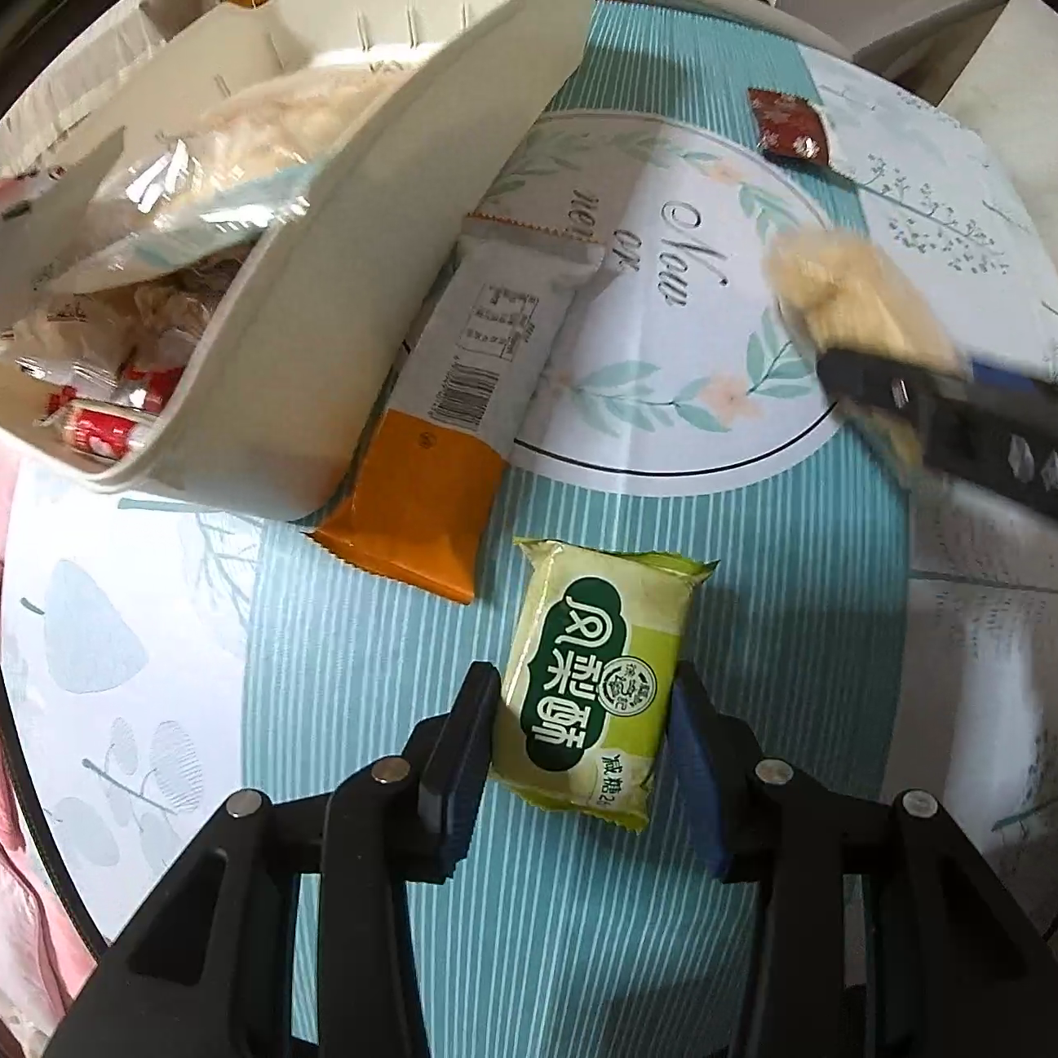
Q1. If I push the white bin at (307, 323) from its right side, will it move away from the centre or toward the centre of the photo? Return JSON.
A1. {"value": "away from the centre"}

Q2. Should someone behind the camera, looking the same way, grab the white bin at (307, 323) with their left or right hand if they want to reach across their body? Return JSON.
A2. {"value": "right"}

